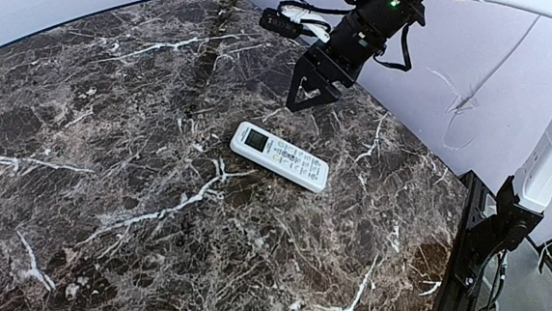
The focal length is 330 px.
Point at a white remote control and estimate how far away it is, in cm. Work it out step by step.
Location: (253, 143)
Edge pixels: (234, 133), (326, 180)
Size in the image = √((326 − 234)² + (180 − 133)²) = 103 px
Actual size ≈ 13.2 cm
Distance = focal length × actual size / size in the image = 330 × 13.2 / 103 = 42.3 cm
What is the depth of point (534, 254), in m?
0.551
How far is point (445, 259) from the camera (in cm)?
44.5
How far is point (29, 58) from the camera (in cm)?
39.0
